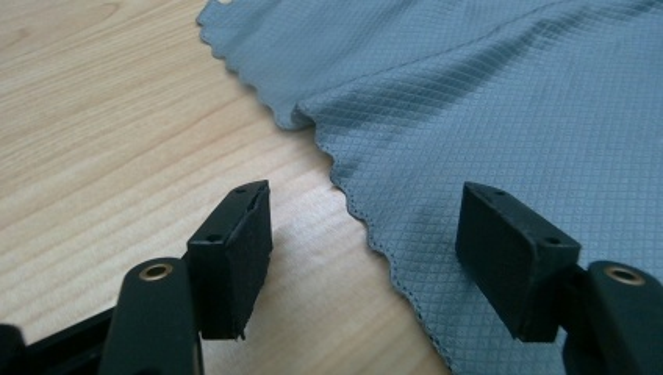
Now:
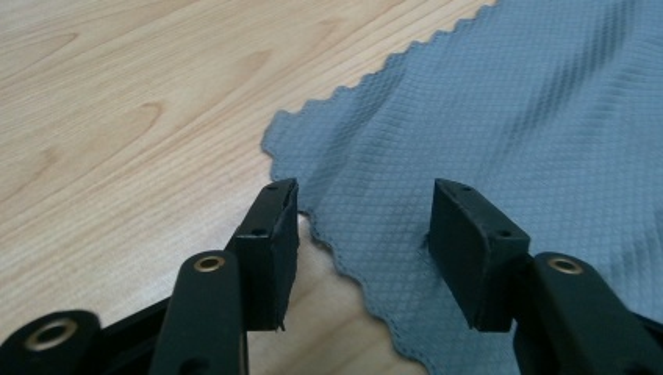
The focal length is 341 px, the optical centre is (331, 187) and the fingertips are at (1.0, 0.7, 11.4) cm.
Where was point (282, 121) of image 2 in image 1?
[215, 6]
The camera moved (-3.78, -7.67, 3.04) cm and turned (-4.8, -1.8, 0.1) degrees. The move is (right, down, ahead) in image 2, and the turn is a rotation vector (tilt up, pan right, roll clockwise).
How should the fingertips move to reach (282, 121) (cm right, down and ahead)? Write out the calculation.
In image 1: (215, 6)
Lens distortion: small
With the camera's turn undone = (215, 6) rotated by (4.8, 1.8, -0.1) degrees = (221, -30)
Parallax in y = -30 − 121 = -151 px
Pixels from centre = -30 − 187 = -217 px
Depth = (focal length × move down − pixels from centre × move ahead) ÷ parallax = (341 × (-7.67) − (-217) × 3.04) ÷ (-151) = (-2615.47 − (-659.68)) ÷ (-151) = -1955.79 ÷ (-151) = 13.0 cm
Right of the camera = (x − centre x) × depth ÷ focal length = (282 − 331) × 13.0 ÷ 341 = -1.9 cm
Down from the camera = (y − centre y) × depth ÷ focal length = (121 − 187) × 13.0 ÷ 341 = -2.5 cm
Offset = (right, down, depth) − fingertips = (-1.9, -2.5, 13.0) − (1.0, 0.7, 11.4) = (-2.9, -3.2, 1.6) cm
Between the fingers? no
